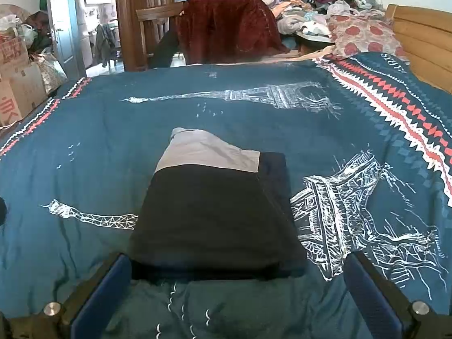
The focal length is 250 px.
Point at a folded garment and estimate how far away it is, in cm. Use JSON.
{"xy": [214, 212], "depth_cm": 37.1}
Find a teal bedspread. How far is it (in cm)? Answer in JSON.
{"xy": [280, 334], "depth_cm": 25.9}
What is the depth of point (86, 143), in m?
0.611
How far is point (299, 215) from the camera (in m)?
0.411
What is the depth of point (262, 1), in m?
1.290
